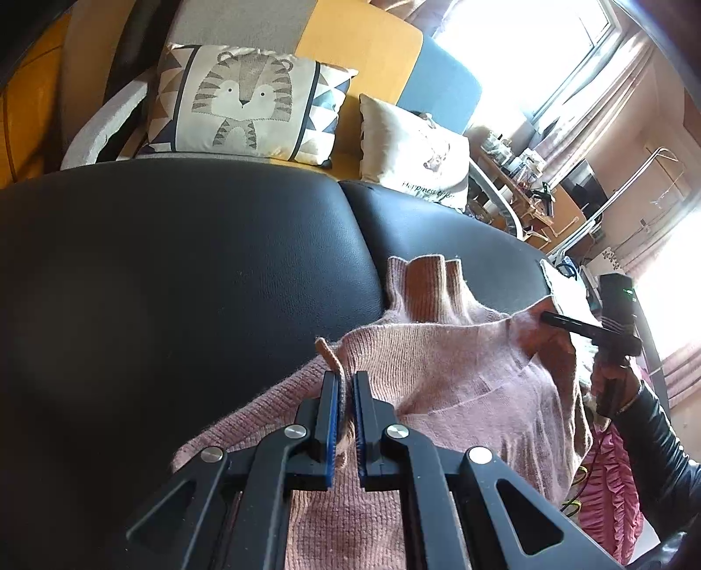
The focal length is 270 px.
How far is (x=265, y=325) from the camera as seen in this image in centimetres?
19.7

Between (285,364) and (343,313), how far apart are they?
0.07 m

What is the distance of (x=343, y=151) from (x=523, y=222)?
109.0cm

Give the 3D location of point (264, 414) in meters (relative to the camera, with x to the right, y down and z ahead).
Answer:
(-0.045, 0.061, 0.136)

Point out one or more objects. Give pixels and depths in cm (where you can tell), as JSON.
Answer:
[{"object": "black leather cushion", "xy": [175, 281], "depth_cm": 18.0}, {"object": "white pillow", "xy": [416, 149], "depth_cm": 70.5}, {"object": "pink ruffled cloth", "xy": [614, 491]}, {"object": "pink knit turtleneck sweater", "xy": [443, 377], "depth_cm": 20.8}, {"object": "tiger-print pillow", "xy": [246, 105], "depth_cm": 47.3}, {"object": "cluttered desk", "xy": [526, 176], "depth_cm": 112.6}]

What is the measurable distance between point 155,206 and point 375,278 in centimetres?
23.7

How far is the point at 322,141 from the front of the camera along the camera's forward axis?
2.058ft

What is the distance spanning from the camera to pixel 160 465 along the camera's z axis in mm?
115

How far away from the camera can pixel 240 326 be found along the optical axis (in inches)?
7.36

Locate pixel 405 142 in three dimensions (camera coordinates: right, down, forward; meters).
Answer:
(0.182, -0.483, 0.681)

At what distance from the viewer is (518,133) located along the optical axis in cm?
117.9

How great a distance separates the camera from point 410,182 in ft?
2.46

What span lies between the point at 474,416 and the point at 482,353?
0.244 feet

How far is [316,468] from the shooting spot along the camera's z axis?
0.224ft

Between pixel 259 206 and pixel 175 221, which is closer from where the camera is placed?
pixel 175 221

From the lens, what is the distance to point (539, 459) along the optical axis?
0.605 feet

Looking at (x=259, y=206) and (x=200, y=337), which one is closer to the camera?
(x=200, y=337)
